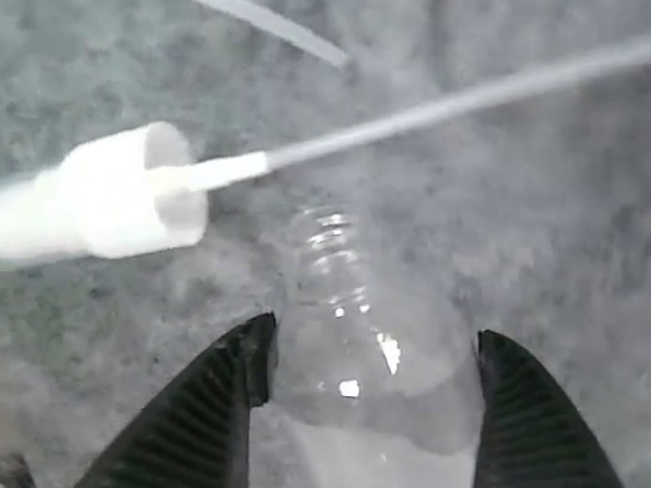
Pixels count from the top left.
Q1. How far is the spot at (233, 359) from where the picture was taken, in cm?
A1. around 12 cm

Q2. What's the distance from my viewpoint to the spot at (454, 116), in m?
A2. around 0.12 m

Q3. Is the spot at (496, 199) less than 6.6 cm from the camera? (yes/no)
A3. no

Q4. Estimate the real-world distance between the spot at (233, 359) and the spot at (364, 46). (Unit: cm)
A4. around 7 cm

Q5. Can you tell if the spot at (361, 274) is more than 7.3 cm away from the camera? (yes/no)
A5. yes

